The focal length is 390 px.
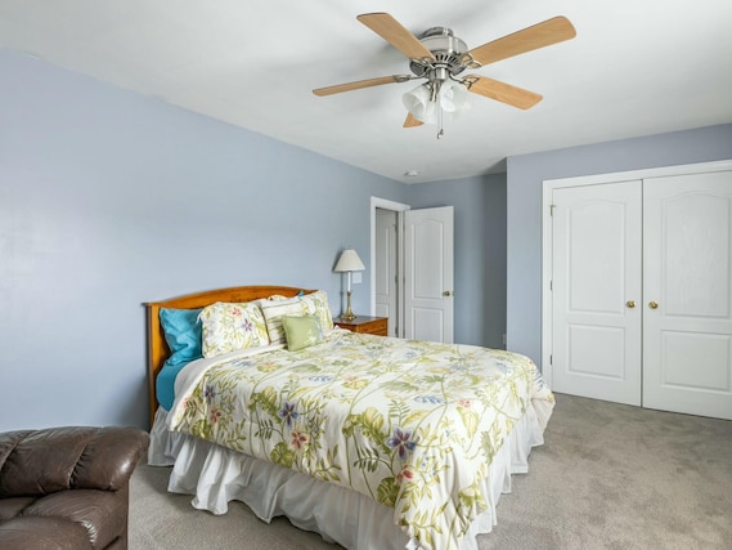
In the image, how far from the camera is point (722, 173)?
3.04 metres

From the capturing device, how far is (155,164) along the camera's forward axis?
2.72m

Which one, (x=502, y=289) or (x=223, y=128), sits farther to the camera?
(x=502, y=289)

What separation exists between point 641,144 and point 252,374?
12.0 ft

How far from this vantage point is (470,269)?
16.0 ft

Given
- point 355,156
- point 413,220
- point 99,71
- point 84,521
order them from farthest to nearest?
point 413,220 → point 355,156 → point 99,71 → point 84,521

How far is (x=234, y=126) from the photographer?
320 cm

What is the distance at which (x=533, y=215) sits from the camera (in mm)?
3848

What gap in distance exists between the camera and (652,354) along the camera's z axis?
11.0ft

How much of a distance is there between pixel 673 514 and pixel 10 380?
3.50 m

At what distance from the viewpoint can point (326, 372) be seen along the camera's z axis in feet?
7.03

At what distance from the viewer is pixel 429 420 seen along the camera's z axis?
153 centimetres

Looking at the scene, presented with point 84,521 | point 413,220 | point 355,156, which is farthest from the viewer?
point 413,220

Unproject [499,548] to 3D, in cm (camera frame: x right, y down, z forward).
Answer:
(60, 122, 171)

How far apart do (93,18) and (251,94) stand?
2.99ft

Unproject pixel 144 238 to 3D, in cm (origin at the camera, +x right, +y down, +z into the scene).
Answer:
(-147, -24, 267)

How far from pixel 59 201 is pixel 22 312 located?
2.09 feet

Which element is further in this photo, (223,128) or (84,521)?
(223,128)

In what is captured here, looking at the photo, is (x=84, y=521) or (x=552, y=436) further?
(x=552, y=436)

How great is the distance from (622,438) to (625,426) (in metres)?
0.27

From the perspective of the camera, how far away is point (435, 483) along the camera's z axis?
55.8 inches

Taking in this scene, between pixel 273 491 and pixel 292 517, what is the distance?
15 centimetres

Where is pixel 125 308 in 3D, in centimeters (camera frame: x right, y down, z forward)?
(-154, 22, 258)
